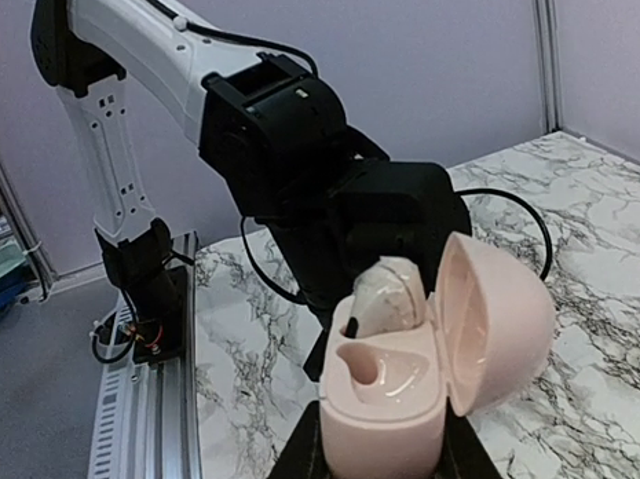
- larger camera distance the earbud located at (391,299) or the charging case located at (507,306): the earbud
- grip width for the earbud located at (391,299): 0.013 m
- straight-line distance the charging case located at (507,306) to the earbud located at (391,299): 0.027 m
